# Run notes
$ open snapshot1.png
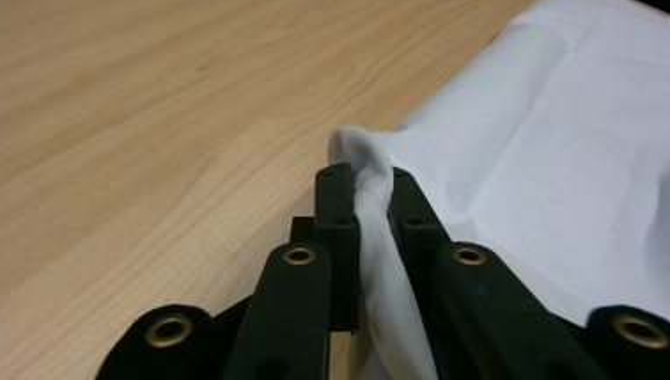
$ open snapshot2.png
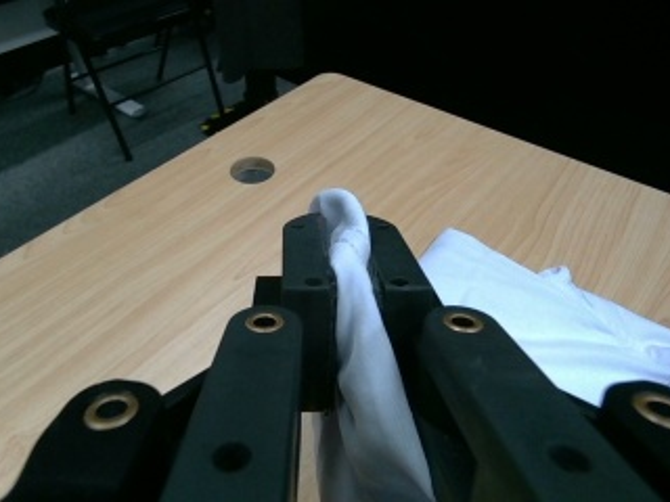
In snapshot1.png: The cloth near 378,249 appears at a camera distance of 3.2 in.
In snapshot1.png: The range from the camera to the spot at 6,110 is 8.2 in.
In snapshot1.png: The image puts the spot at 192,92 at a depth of 9.2 in.
